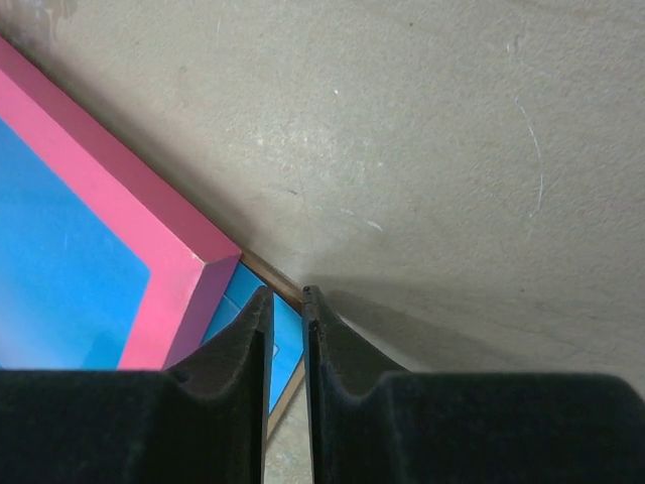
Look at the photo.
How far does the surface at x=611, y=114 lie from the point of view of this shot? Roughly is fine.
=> Roughly 0.10 m from the viewpoint.
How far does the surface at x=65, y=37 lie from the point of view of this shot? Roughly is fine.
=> Roughly 0.19 m from the viewpoint.
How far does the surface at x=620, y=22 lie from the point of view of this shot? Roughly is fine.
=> Roughly 0.10 m from the viewpoint.
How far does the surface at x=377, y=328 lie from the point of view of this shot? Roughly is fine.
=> Roughly 0.15 m from the viewpoint.
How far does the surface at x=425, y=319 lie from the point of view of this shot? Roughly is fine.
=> Roughly 0.14 m from the viewpoint.
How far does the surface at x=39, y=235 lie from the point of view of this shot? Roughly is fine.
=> Roughly 0.23 m from the viewpoint.
